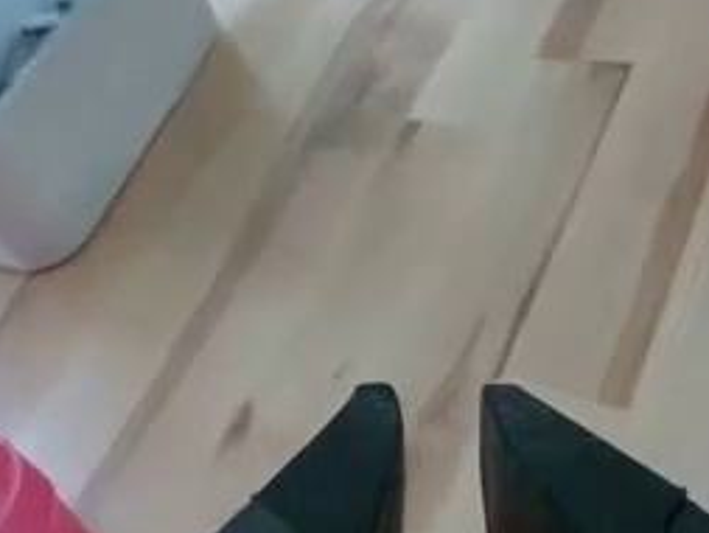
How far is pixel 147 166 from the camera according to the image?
0.437 m

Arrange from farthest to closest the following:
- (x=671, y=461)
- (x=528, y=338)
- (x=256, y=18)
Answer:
(x=256, y=18) > (x=528, y=338) > (x=671, y=461)

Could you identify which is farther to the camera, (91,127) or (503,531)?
(91,127)

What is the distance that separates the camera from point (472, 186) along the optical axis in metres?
0.360

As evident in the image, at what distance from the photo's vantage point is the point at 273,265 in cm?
36.9

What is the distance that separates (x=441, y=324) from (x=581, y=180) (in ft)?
0.258

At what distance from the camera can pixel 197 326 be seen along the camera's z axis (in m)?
0.362

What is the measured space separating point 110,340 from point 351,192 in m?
0.117

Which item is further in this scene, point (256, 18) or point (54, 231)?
point (256, 18)

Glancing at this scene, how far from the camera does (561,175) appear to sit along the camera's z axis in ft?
1.144

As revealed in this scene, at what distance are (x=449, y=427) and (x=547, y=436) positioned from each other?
0.692 feet

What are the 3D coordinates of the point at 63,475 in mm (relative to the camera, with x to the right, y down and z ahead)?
(-108, 78, 337)

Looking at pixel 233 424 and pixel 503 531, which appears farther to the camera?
pixel 233 424

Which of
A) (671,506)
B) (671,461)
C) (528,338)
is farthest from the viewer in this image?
(528,338)

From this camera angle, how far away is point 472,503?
0.914 feet

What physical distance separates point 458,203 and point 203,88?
0.562 ft

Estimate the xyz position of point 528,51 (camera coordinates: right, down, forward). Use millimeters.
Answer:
(76, -94, 398)

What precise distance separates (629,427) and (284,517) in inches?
8.89

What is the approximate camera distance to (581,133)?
358 millimetres

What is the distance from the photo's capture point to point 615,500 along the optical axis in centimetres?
7.4

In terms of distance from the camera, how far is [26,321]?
15.64 inches

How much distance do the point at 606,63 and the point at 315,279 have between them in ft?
0.498

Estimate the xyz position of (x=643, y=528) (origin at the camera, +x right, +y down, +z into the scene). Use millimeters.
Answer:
(22, 20, 69)
